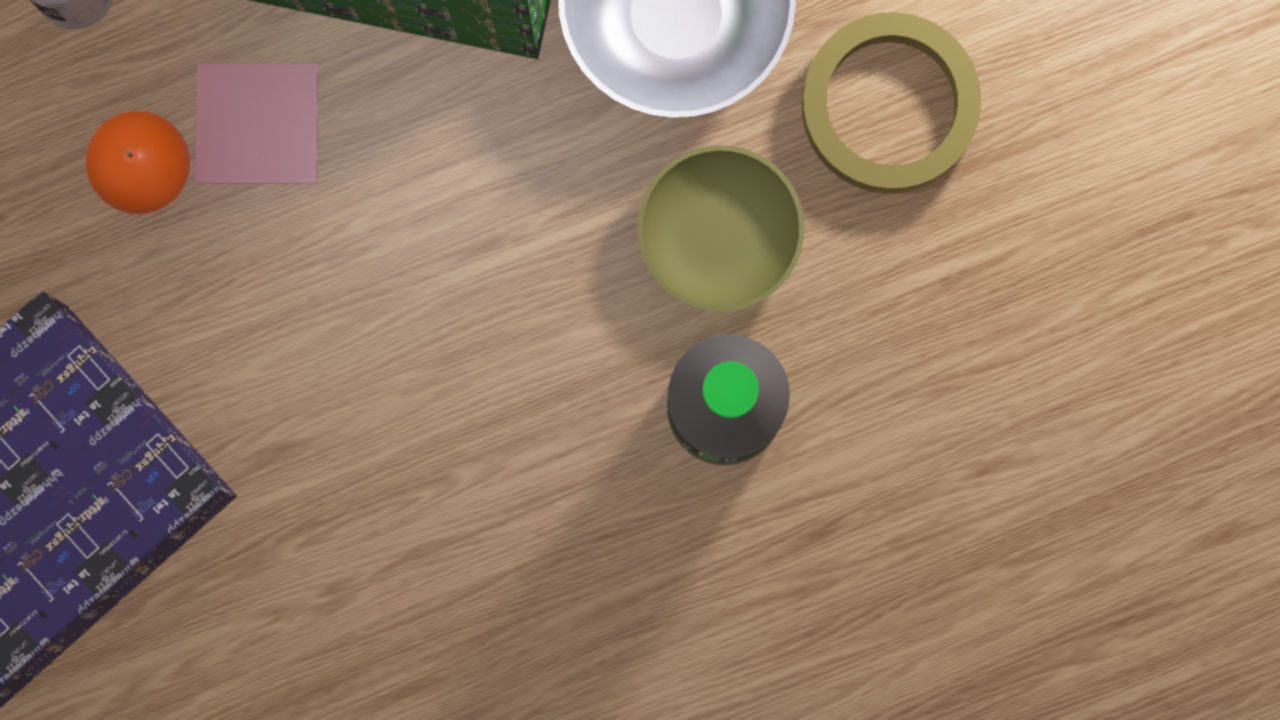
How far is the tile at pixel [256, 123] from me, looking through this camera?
approx. 6.4 ft
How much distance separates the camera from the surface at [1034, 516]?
approx. 6.4 ft
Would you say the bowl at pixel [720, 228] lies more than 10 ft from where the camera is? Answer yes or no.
no
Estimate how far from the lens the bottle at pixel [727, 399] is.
approx. 5.9 ft
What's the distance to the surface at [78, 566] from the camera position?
approx. 6.1 ft
